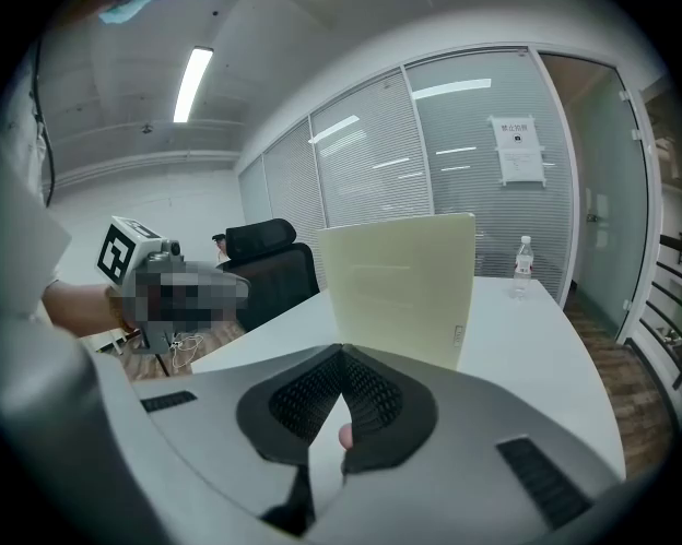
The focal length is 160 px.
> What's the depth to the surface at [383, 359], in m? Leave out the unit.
0.087
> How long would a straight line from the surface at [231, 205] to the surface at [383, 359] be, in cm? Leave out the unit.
382.1
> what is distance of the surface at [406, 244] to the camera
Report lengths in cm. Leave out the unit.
19.8
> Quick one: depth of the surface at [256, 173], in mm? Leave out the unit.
2332
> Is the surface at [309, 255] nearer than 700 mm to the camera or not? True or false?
False
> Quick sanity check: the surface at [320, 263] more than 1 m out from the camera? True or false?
True
